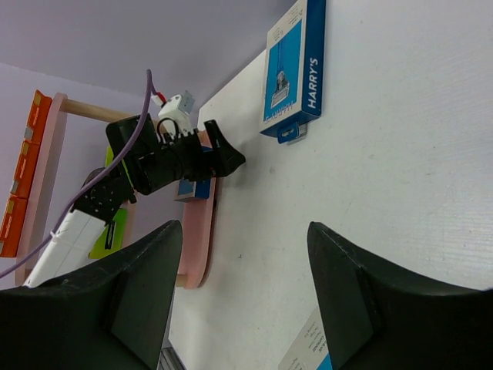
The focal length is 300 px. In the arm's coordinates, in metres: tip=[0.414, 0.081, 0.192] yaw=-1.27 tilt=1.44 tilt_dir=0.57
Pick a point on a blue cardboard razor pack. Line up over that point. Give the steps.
Blue cardboard razor pack: pixel (293, 80)
Where the gripper would land: (461, 253)
Error right in the image ≈ -0.139 m
Error up in the image ≈ 0.261 m
Image right, in the arm's axes = (cos(yaw), sin(yaw)) = (cos(-1.27), sin(-1.27)) = (0.296, -0.955)
Image up, in the arm's axes = (-sin(yaw), cos(yaw)) = (0.955, 0.296)
Move = error right × image right + error up × image up = -0.139 × (0.296, -0.955) + 0.261 × (0.955, 0.296) = (0.208, 0.210) m
Target = tip + move = (0.414, 0.081) + (0.208, 0.210) = (0.622, 0.291) m
Length of the move = √(0.208² + 0.210²) = 0.296 m
Already lined up (within 0.02 m)? 0.296 ≥ 0.02, so no
